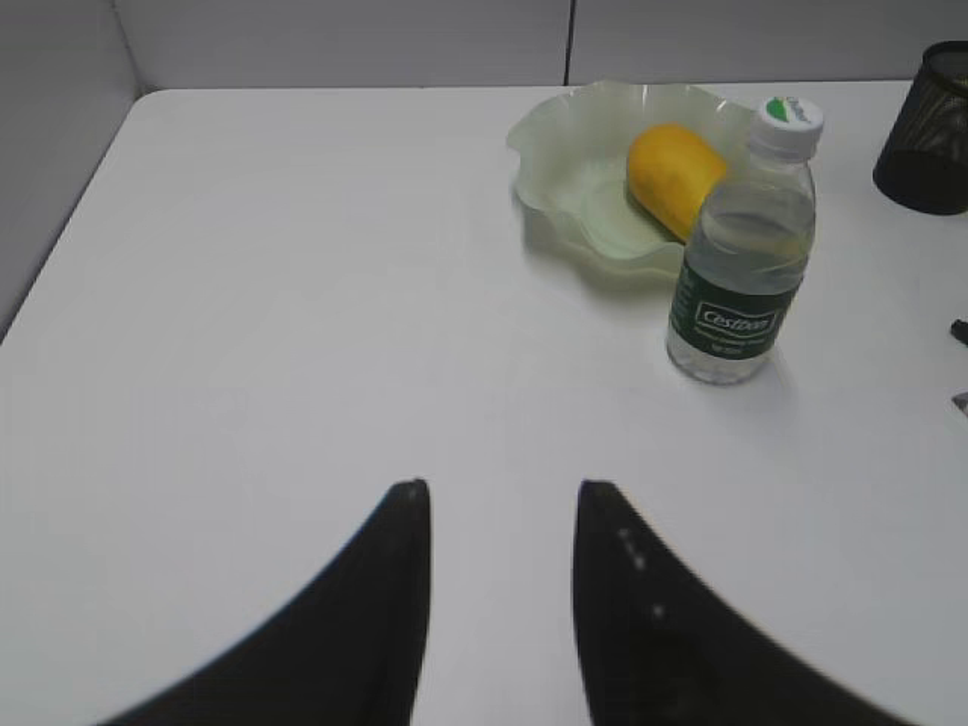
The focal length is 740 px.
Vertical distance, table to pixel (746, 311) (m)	0.062
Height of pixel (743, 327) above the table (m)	0.051
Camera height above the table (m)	0.352
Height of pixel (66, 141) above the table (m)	0.040
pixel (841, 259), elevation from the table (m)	0.000
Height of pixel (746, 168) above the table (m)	0.138
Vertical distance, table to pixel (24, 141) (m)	0.068
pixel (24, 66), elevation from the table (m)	0.103
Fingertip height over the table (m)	0.242
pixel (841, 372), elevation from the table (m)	0.000
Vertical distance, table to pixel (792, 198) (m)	0.129
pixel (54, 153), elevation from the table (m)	0.042
